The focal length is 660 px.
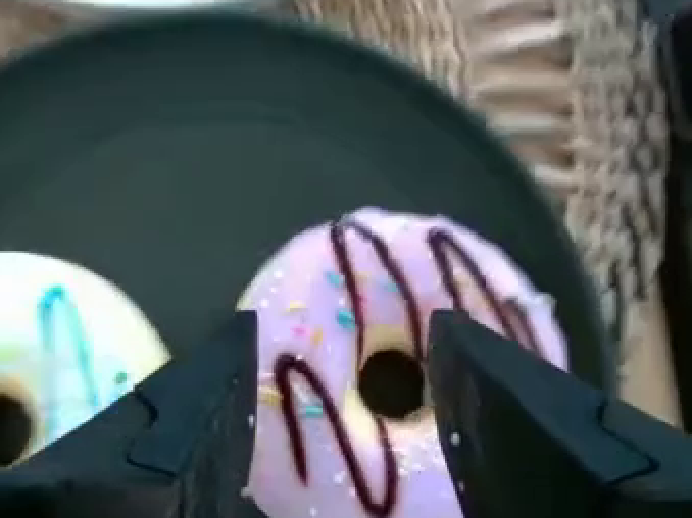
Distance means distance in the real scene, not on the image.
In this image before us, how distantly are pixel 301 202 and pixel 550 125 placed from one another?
0.312 ft

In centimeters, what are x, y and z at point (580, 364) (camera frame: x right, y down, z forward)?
(6.2, 2.8, 18.7)

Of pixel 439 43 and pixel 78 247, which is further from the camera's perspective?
pixel 439 43

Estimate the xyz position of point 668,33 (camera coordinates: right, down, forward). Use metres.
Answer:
(0.107, -0.076, 0.232)

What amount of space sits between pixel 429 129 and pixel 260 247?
2.32 inches

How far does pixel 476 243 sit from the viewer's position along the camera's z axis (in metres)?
0.17

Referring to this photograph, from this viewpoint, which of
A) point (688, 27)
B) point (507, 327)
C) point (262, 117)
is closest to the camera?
point (507, 327)

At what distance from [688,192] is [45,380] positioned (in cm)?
20.2

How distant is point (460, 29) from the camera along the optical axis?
23.4 centimetres

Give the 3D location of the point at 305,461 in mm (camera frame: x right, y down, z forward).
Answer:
(-10, 46, 151)

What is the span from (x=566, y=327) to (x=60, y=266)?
0.437 feet

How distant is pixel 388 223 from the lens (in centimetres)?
17.1

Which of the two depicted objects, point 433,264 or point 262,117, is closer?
point 433,264

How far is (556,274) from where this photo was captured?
0.19m

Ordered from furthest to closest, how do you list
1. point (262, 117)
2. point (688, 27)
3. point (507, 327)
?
point (688, 27) → point (262, 117) → point (507, 327)

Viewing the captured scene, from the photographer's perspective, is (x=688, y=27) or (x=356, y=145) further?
(x=688, y=27)

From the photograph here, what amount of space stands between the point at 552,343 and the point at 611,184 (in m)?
0.09

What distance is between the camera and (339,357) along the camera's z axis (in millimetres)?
158

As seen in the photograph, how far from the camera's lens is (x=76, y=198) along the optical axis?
0.18 meters

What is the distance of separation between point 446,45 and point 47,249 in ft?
0.49

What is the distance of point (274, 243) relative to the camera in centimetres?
19.1

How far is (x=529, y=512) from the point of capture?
78 millimetres

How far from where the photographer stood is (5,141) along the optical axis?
168 mm
